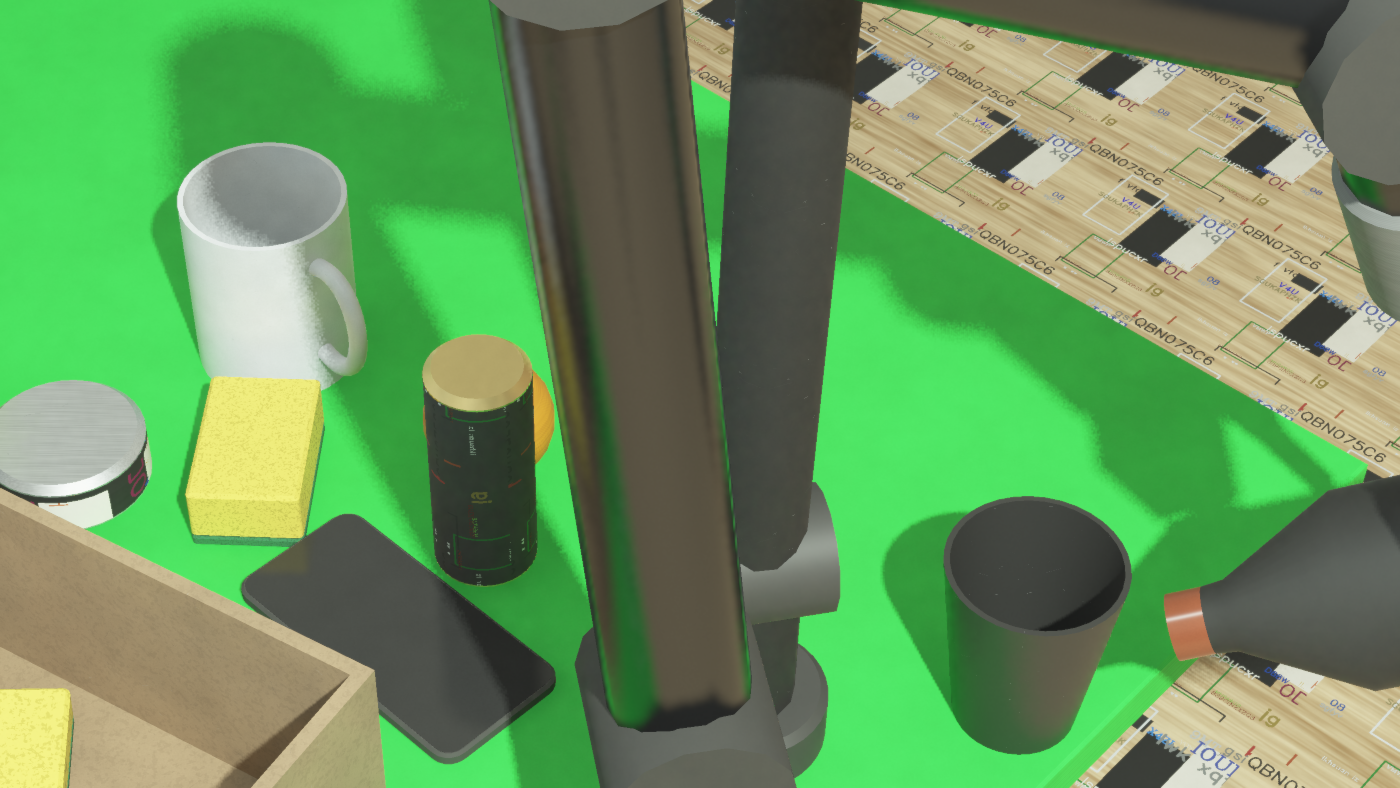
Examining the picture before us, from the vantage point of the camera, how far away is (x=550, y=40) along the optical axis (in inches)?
30.91

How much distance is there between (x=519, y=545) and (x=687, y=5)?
1746 mm

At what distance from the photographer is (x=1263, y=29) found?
821 millimetres

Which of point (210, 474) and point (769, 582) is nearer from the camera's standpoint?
point (769, 582)

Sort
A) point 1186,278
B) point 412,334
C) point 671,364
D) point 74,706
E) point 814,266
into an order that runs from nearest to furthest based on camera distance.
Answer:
1. point 671,364
2. point 814,266
3. point 74,706
4. point 412,334
5. point 1186,278

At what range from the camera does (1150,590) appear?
1346 mm

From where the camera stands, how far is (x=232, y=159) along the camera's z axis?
4.639 feet

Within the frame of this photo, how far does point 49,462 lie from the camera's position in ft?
4.408

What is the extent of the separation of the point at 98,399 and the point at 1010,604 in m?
0.488

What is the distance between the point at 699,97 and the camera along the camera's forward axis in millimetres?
1630

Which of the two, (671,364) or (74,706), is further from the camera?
(74,706)

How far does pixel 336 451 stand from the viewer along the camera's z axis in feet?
4.603

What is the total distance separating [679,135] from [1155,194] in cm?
200.2

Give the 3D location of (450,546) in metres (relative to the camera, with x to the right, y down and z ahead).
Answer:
(-0.126, 0.077, 1.318)

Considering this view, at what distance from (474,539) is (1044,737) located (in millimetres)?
297

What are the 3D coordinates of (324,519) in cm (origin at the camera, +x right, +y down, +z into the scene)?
(-19.6, 6.6, 136.7)

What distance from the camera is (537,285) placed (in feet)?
2.903

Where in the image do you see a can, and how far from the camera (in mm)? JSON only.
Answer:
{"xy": [481, 459], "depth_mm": 1266}
